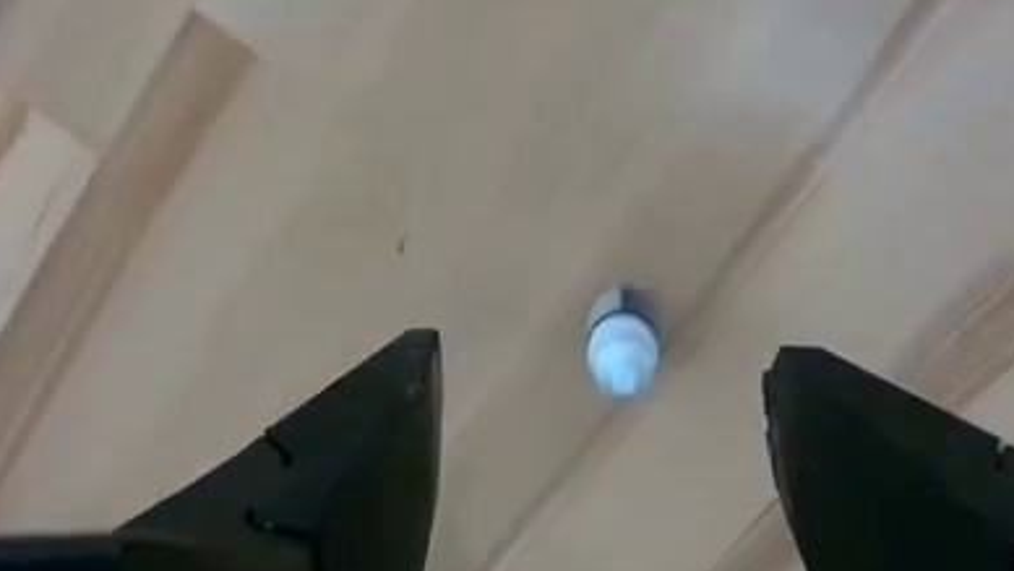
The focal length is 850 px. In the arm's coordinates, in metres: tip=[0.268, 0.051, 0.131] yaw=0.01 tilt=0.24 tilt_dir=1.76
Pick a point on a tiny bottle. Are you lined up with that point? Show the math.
Tiny bottle: at (624, 340)
Spot straight below the gripper: (595, 241)
Error right in the picture ≈ 0.008 m
Error up in the picture ≈ -0.023 m
Picture right, in the arm's axes = (cos(yaw), sin(yaw)) = (cos(0.01), sin(0.01)) = (1.000, 0.010)
Picture up, in the arm's axes = (-sin(yaw), cos(yaw)) = (-0.010, 1.000)
Move = error right · picture right + error up · picture up = 0.008 · (1.000, 0.010) + (-0.023) · (-0.010, 1.000) = (0.008, -0.023) m
Goal = tip + move = (0.268, 0.051) + (0.008, -0.023) = (0.276, 0.028) m
Distance to move = √(0.008² + (-0.023)²) = 0.024 m
Lined up (within 0.02 m)? 0.024 ≥ 0.02, so no
